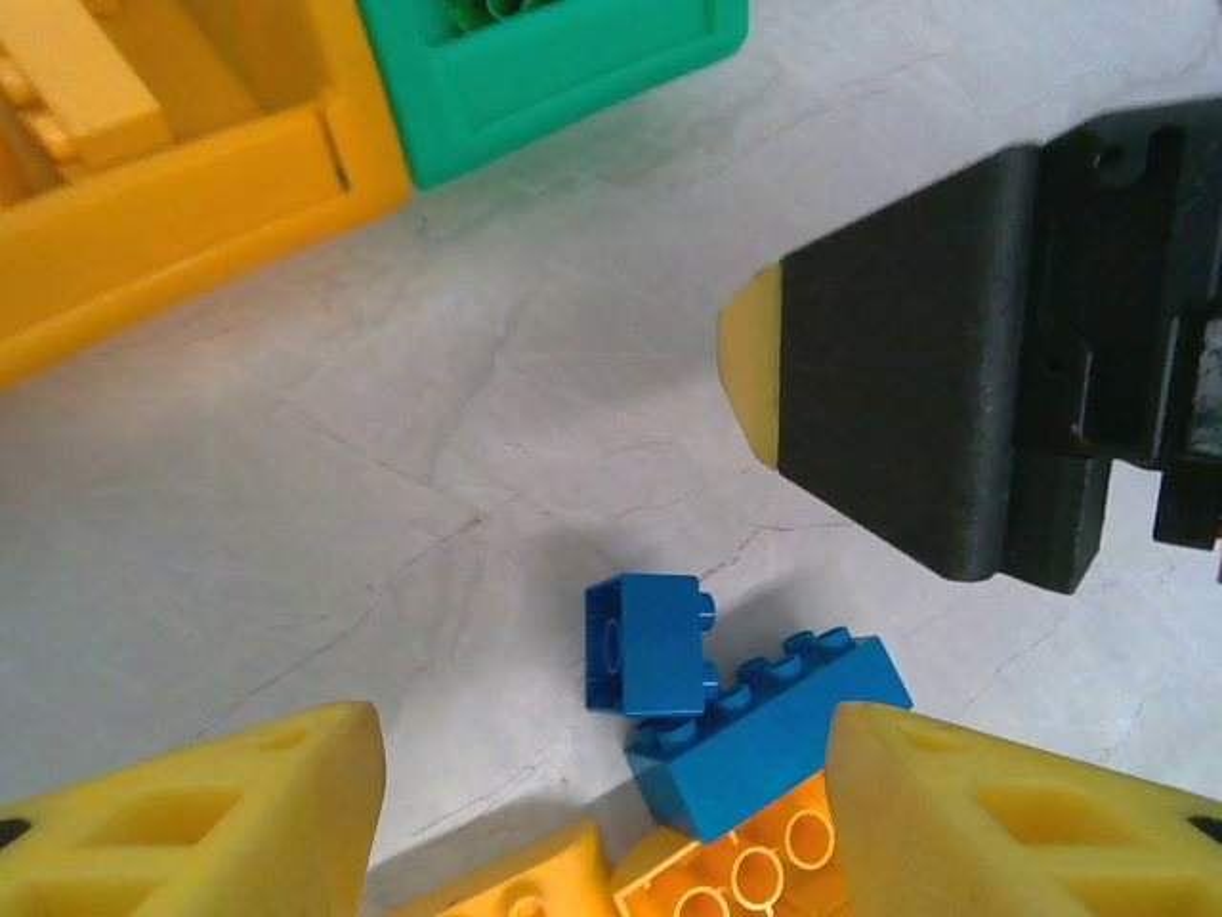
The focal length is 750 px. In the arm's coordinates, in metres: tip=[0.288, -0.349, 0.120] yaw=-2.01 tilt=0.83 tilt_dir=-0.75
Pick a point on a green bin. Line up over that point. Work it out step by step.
Green bin: pixel (556, 79)
Where the gripper would land: (475, 731)
Error right in the image ≈ 0.007 m
Error up in the image ≈ 0.161 m
Image right, in the arm's axes = (cos(yaw), sin(yaw)) = (cos(-2.01), sin(-2.01)) = (-0.425, -0.905)
Image up, in the arm's axes = (-sin(yaw), cos(yaw)) = (0.905, -0.425)
Move = error right * image right + error up * image up = 0.007 * (-0.425, -0.905) + 0.161 * (0.905, -0.425) = (0.143, -0.075) m
Goal = tip + move = (0.288, -0.349) + (0.143, -0.075) = (0.431, -0.424) m
Distance to move = sqrt(0.143^2 + (-0.075)^2) = 0.161 m
Already lined up (within 0.02 m)? 0.161 >= 0.02, so no
